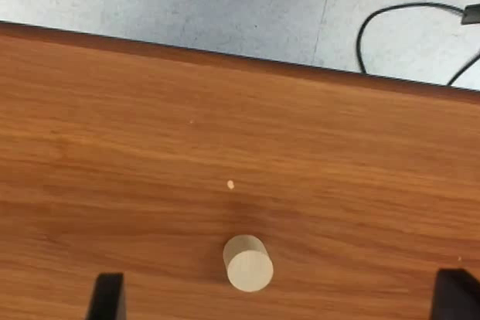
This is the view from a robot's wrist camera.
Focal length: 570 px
**The small tan wooden cylinder width?**
Around 2.9 cm across.

**I want to know how far the small tan wooden cylinder is from the camera.**
Its depth is about 35.9 cm.

**Estimate the camera's range to the table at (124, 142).**
37.4 cm, roughly.

